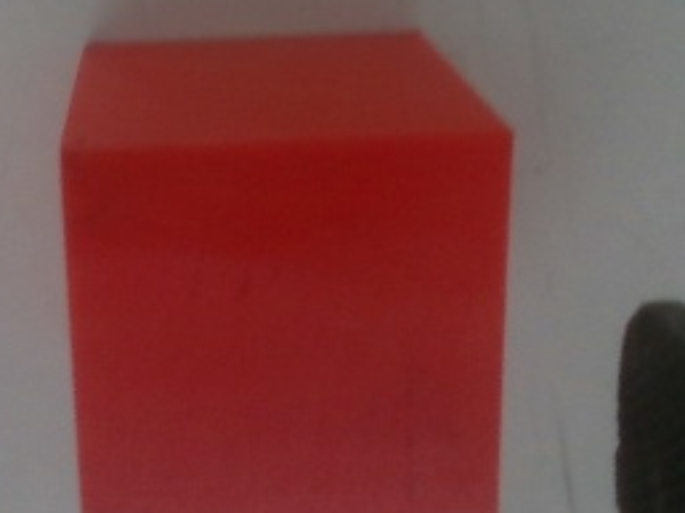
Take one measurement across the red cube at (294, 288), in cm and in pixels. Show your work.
Real size: about 4.7 cm
Edge pixels: (68, 296), (506, 282)
Size in pixels = sqrt((506 - 68)^2 + (296 - 282)^2) = 438 px
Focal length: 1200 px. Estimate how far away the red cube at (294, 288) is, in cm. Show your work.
Distance = focal length * real size / size in pixels = 1200 * 4.7 / 438 = 12.9 cm
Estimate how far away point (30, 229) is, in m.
0.178
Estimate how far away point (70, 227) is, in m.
0.126
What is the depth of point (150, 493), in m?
0.135
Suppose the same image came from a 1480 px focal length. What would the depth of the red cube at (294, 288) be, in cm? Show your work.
Distance = focal length * real size / size in pixels = 1480 * 4.7 / 438 = 15.9 cm
